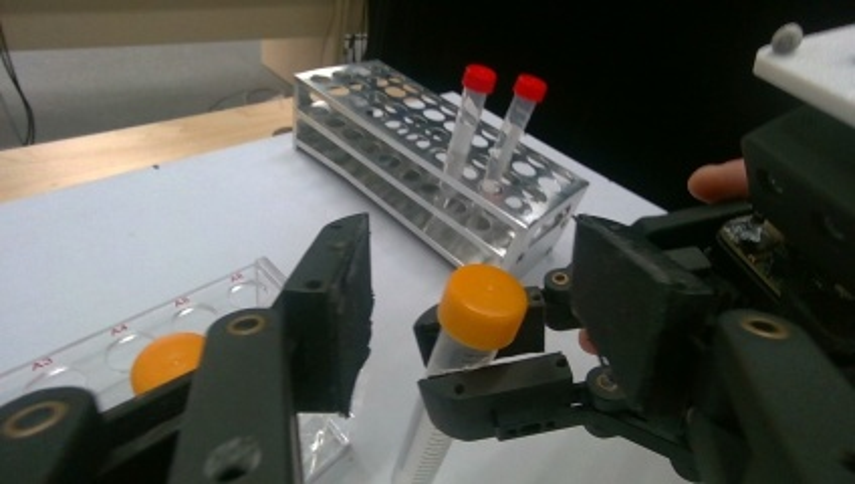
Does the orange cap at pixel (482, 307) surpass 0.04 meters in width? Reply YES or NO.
NO
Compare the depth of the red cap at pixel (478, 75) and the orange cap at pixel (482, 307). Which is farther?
red cap
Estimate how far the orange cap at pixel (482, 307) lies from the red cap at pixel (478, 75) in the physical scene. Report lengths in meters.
0.225
